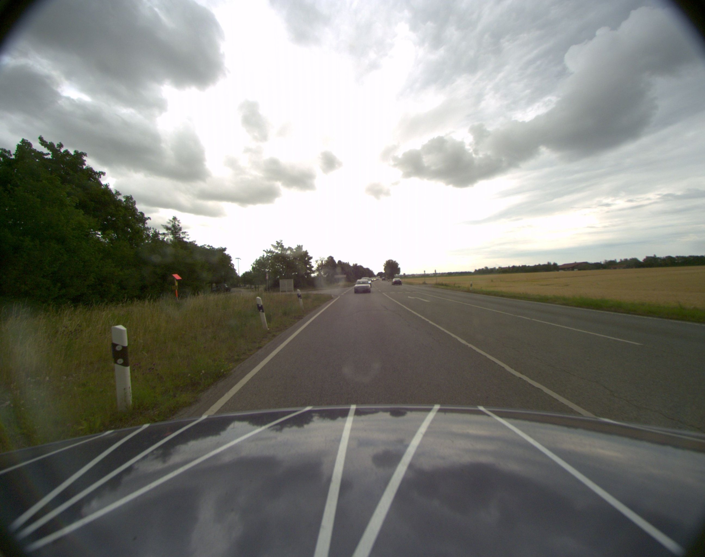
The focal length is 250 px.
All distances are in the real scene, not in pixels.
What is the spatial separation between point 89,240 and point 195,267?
19.2 feet

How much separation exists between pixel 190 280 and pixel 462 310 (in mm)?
19287

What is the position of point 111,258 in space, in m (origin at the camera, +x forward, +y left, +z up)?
(13.35, 13.05, 1.21)

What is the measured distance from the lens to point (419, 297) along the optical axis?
20008 mm

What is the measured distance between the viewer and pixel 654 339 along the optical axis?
614 centimetres

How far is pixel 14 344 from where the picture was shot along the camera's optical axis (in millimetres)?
6039

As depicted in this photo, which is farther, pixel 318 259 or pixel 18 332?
pixel 318 259

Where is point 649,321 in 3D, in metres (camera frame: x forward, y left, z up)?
(8.38, -10.02, -1.36)

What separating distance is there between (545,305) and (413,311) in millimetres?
7696

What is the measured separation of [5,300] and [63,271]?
2.02 meters

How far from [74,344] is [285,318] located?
19.4 ft

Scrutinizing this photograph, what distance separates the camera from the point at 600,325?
789cm

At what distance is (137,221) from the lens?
21.1 meters

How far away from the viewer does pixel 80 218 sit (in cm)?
1220

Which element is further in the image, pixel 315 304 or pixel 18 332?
pixel 315 304

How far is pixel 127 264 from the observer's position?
14.7m

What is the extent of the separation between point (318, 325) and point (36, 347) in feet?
21.9

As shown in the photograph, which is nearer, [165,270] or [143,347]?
[143,347]

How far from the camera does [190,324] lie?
8.78 meters

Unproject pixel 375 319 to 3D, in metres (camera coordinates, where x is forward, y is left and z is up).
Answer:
(9.75, -0.85, -1.53)

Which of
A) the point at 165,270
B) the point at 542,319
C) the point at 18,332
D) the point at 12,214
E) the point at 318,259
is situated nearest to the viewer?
the point at 18,332

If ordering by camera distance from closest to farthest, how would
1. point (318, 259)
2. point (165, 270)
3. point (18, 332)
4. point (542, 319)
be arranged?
point (18, 332)
point (542, 319)
point (165, 270)
point (318, 259)

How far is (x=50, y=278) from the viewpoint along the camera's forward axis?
1030 centimetres
